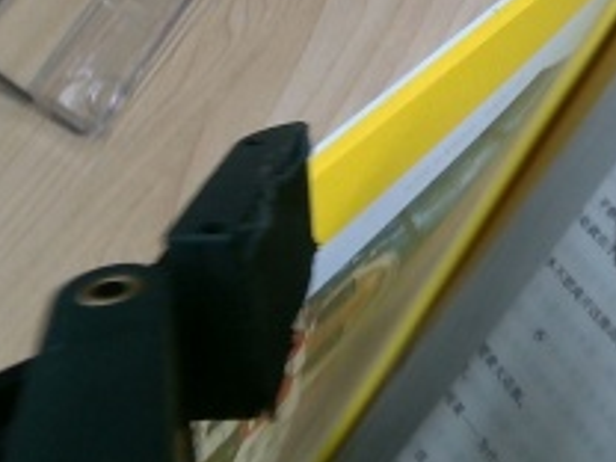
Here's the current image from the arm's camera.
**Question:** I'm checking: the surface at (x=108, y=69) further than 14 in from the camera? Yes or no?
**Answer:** no

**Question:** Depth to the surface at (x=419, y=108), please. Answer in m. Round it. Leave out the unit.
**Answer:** 0.19

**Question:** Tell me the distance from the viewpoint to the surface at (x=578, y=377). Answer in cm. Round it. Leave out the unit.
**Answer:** 15

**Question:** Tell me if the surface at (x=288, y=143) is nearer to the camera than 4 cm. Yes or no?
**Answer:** no

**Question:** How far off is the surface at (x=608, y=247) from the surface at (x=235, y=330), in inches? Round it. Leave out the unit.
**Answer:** 5

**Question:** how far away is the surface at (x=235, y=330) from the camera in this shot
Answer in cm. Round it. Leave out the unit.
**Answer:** 8

